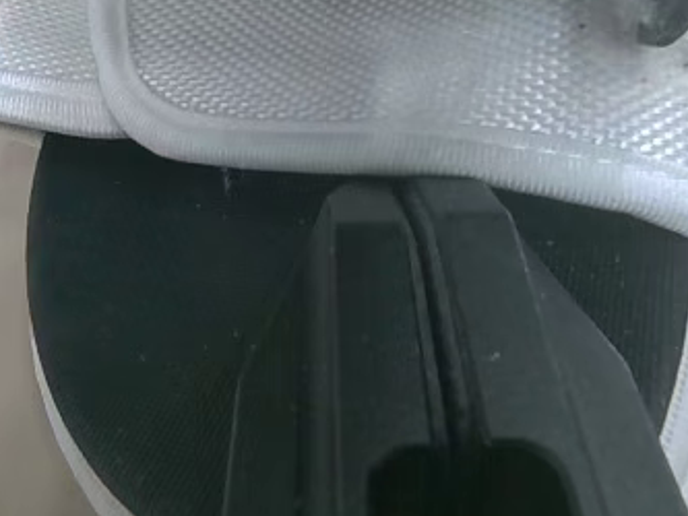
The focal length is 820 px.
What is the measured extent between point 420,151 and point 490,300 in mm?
29

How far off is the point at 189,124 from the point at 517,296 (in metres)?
0.053

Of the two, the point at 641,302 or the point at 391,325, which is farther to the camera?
the point at 641,302

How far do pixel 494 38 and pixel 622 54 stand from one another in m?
0.015

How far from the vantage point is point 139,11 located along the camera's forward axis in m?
0.112

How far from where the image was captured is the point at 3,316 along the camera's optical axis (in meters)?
0.113

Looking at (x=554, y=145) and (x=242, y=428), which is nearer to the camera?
(x=242, y=428)

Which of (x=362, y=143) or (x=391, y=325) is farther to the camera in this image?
(x=362, y=143)

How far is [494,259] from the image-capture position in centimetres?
6.9

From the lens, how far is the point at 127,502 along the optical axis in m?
0.098

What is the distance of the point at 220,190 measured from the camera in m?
0.104

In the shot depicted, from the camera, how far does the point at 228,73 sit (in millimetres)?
103

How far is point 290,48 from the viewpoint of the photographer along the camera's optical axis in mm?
102

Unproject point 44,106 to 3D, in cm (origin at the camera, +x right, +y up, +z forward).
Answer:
(-4.5, 2.3, 11.9)

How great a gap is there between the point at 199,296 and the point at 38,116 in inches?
1.64

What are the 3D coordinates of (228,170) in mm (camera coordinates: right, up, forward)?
(-15, 11, 104)

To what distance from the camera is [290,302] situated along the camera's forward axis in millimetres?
70

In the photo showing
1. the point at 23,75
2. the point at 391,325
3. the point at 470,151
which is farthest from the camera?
the point at 23,75

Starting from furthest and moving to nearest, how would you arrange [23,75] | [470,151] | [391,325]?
[23,75] > [470,151] > [391,325]

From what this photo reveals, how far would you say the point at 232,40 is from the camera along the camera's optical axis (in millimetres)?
105

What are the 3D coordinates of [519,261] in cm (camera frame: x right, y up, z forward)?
(1.5, 0.0, 7.0)
